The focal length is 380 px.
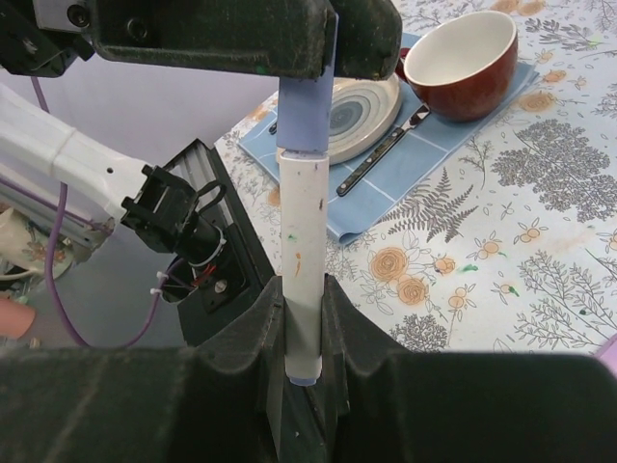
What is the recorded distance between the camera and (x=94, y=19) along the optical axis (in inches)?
4.13

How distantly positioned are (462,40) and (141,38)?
0.418 metres

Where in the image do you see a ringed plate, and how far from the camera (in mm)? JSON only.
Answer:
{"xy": [362, 107], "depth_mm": 534}

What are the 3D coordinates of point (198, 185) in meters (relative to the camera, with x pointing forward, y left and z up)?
(0.678, 0.198, 0.090)

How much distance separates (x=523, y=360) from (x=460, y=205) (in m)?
0.378

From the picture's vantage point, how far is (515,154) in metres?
0.384

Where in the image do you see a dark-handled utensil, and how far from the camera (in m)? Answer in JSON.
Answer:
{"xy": [386, 149], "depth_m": 0.475}

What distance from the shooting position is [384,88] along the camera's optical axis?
527 mm

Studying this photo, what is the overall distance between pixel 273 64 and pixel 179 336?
18.74 inches

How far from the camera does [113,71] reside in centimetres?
62.9

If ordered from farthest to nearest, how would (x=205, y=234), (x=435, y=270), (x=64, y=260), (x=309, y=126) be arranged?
(x=64, y=260) → (x=205, y=234) → (x=435, y=270) → (x=309, y=126)

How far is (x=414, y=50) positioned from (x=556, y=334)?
0.325m

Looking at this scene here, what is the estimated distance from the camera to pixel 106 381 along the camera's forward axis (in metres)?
0.033

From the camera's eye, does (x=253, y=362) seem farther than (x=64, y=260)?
No

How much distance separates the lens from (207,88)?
706 millimetres

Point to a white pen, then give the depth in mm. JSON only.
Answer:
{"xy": [307, 222], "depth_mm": 105}

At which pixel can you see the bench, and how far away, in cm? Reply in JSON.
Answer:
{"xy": [540, 242], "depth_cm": 32.6}

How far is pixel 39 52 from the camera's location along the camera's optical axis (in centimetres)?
20.9

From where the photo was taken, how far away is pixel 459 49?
429mm

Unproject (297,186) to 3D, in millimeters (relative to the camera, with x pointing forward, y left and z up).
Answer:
(100, 3, 13)

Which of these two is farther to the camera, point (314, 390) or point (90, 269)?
point (90, 269)

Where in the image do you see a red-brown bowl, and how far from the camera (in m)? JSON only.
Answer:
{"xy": [458, 63], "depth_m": 0.435}
